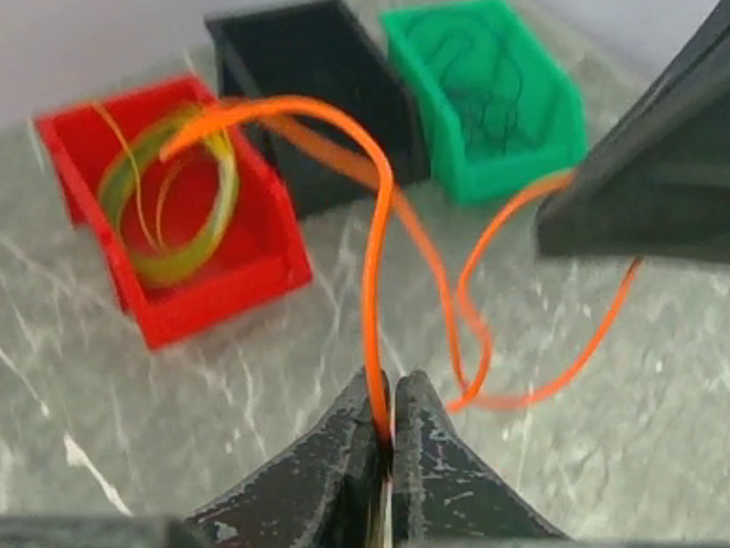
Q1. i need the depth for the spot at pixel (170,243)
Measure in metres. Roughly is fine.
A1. 0.61 metres.

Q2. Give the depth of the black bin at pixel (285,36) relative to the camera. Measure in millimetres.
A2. 694 millimetres.

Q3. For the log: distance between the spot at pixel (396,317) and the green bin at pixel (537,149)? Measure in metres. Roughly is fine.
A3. 0.22 metres.

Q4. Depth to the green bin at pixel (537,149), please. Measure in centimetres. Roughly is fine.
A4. 70 centimetres.

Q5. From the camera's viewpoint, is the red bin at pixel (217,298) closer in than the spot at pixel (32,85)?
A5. Yep.

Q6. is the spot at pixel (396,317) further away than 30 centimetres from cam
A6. Yep.

